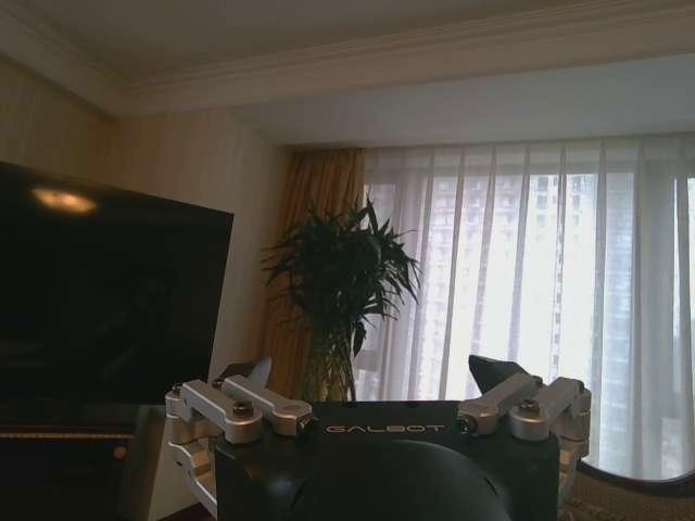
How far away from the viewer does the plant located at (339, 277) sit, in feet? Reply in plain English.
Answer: About 6.2 feet.
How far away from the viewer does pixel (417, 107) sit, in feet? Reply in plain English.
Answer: About 6.8 feet.
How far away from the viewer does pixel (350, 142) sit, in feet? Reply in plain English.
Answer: About 8.6 feet.
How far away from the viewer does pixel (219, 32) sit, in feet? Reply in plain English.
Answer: About 6.5 feet.
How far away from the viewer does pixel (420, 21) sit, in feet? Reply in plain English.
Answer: About 5.9 feet.
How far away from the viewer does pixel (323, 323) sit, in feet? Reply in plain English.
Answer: About 6.4 feet.
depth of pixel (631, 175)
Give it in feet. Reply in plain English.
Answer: Looks like 7.5 feet.
